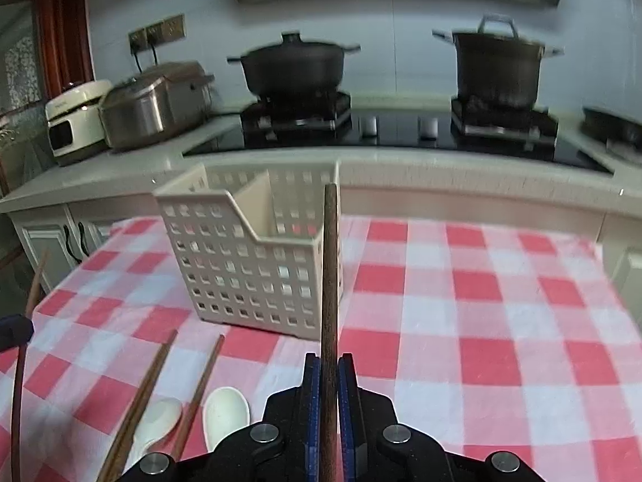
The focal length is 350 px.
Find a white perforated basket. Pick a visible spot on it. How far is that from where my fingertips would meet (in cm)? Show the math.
Where the fingertips would meet: pixel (327, 377), depth: about 12.9 cm
White perforated basket: pixel (244, 229), depth: about 26.5 cm
Ahead = object depth - fingertip depth = 26.5 - 12.9 = 13.6 cm
Right of the fingertips: about -6.3 cm
Down from the fingertips: about -7.6 cm
Straight-line distance = sqrt(ahead^2 + right^2 + down^2) = sqrt(13.6^2 + (-6.3)^2 + (-7.6)^2) = 16.8 cm
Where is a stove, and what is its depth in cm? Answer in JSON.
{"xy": [323, 122], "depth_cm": 65.9}
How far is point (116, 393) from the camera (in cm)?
27.7
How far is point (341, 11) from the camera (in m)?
0.787
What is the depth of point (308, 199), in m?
0.322
